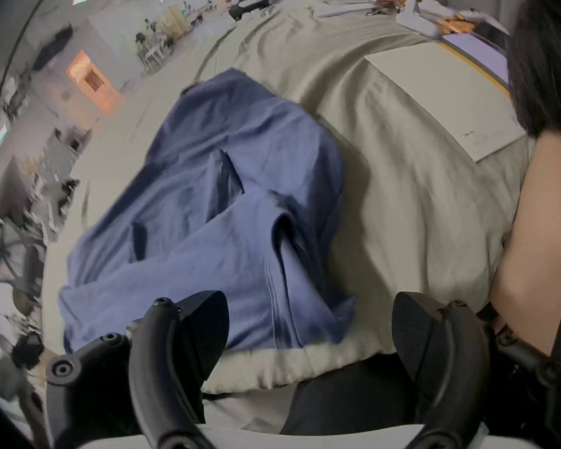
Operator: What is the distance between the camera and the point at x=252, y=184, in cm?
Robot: About 18.6 cm from the camera.
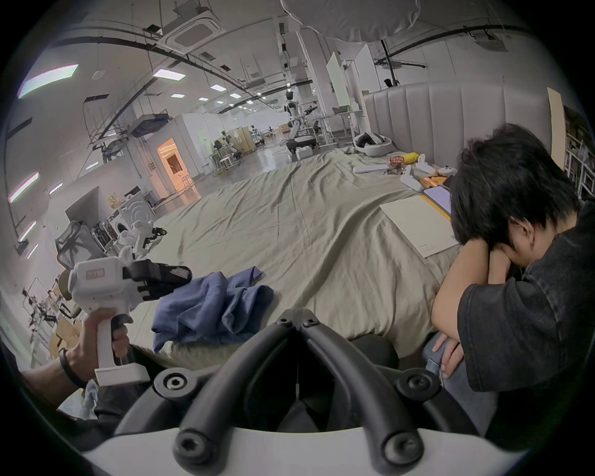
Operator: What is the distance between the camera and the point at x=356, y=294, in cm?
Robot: About 27.5 cm from the camera.
